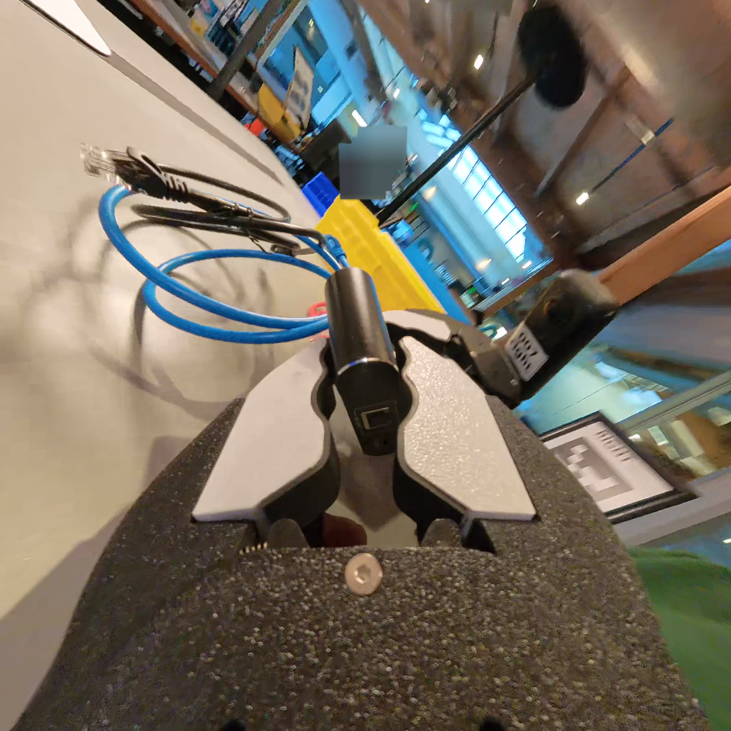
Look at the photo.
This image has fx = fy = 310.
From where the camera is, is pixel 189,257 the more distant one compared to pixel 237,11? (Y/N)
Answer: N
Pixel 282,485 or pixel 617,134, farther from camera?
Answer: Looks like pixel 617,134.
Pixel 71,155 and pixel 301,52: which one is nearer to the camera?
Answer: Pixel 71,155 is nearer.
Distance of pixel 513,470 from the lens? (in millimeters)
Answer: About 71 mm.
